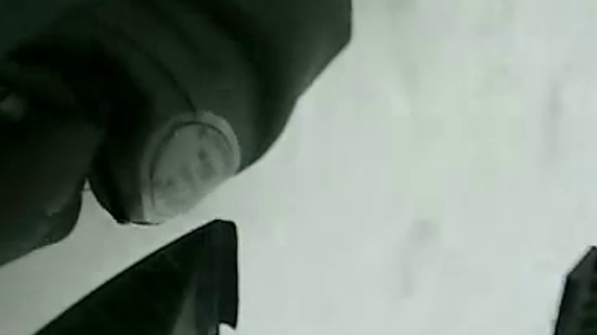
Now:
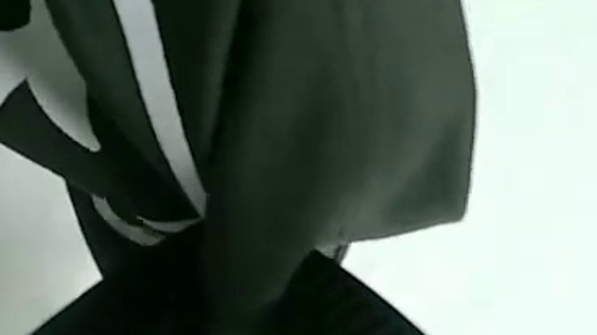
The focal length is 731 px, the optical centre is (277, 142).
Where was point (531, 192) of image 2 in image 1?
out of view
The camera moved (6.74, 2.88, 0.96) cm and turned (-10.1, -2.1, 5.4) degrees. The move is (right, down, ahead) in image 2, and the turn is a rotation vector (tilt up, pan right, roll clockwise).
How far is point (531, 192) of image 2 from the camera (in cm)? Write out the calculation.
In image 1: out of view, so can't triangulate
Depth ~ 20.1 cm
